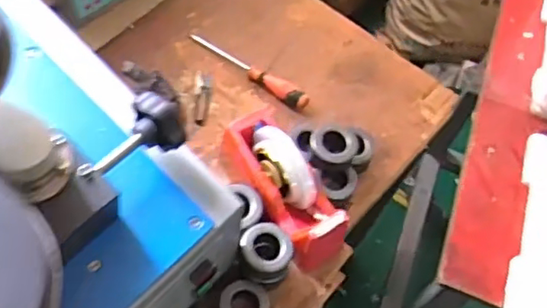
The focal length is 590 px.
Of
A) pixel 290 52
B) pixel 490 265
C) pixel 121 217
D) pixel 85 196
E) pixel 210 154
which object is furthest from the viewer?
pixel 290 52

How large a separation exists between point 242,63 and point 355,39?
195 mm

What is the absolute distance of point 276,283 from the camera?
74.1 centimetres

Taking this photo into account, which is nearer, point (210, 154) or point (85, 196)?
point (85, 196)

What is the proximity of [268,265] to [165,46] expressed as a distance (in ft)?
1.34

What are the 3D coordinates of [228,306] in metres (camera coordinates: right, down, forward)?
(-0.055, 0.180, 0.707)

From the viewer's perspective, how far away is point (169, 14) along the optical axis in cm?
95.1

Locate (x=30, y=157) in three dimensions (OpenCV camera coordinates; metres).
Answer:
(-0.194, 0.003, 0.456)

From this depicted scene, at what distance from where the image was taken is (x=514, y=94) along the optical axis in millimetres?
904

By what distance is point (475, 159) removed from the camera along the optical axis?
843 mm

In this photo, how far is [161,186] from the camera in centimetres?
59.7

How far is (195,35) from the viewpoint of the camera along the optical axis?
92.8cm

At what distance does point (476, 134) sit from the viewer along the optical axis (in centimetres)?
86.7

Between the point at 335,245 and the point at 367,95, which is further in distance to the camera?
the point at 367,95

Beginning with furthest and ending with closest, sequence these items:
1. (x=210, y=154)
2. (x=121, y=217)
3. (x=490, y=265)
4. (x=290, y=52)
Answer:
1. (x=290, y=52)
2. (x=210, y=154)
3. (x=490, y=265)
4. (x=121, y=217)

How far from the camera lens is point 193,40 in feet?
3.02

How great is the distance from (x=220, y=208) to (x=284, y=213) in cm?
16.3

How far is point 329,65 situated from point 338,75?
0.074 feet

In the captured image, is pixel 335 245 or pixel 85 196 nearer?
pixel 85 196

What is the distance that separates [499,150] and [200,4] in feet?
1.67

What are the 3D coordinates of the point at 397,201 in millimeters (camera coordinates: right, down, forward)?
(294, 113, 1464)

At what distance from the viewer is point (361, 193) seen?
848mm

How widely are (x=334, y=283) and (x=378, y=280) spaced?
26.76 inches
